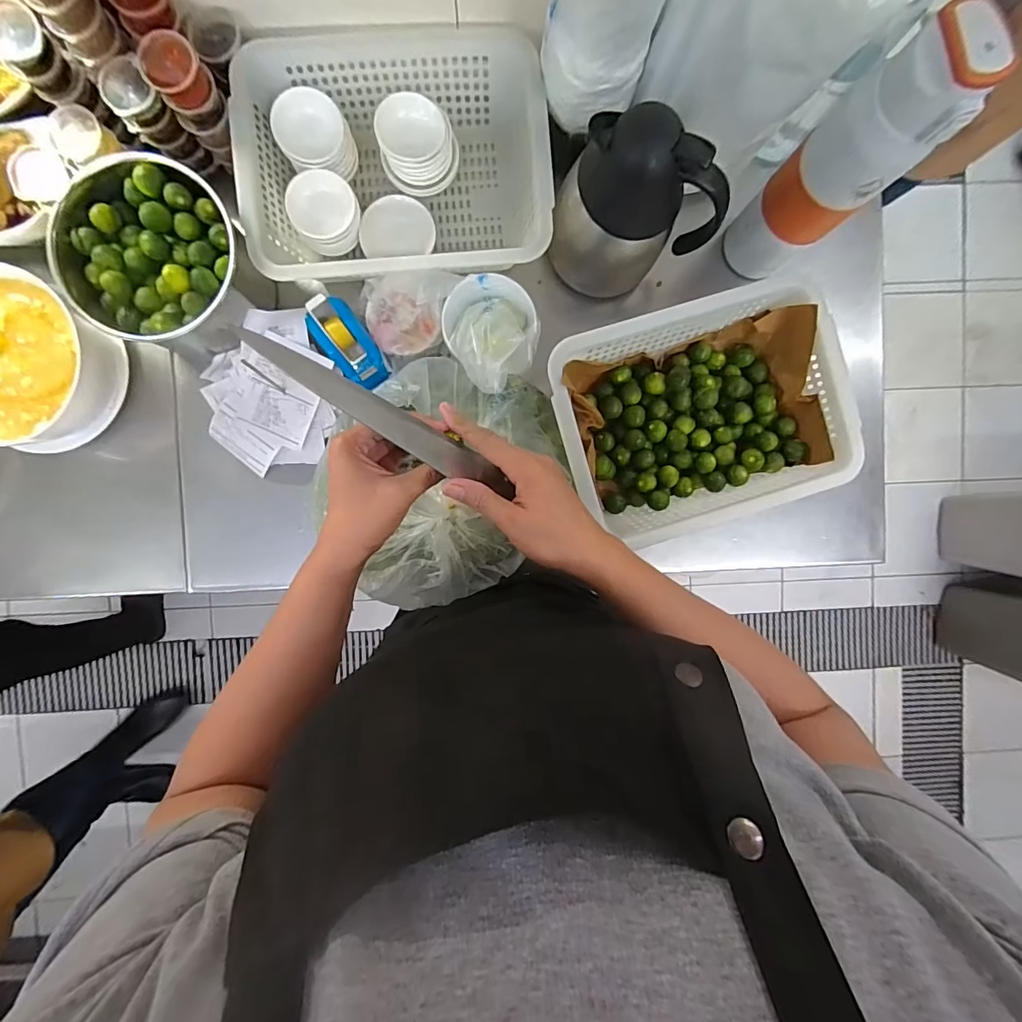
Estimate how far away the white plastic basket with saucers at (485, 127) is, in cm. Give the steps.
Edges: (232, 152), (551, 152)
Real size ≈ 35.9 cm
Size in pixels = 551 - 232 = 319 px
Focal length ≈ 470 px
Distance = focal length * real size / size in pixels = 470 * 35.9 / 319 = 52.9 cm
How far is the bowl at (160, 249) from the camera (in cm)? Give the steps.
Edges: (150, 152), (150, 344)
Real size ≈ 20.6 cm
Size in pixels = 344 - 152 = 192 px
Distance = focal length * real size / size in pixels = 470 * 20.6 / 192 = 50.4 cm
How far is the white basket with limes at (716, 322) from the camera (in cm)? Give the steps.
Edges: (566, 454), (847, 371)
Real size ≈ 33.8 cm
Size in pixels = sqrt((847 - 566)^2 + (454 - 371)^2) = 293 px
Distance = focal length * real size / size in pixels = 470 * 33.8 / 293 = 54.2 cm
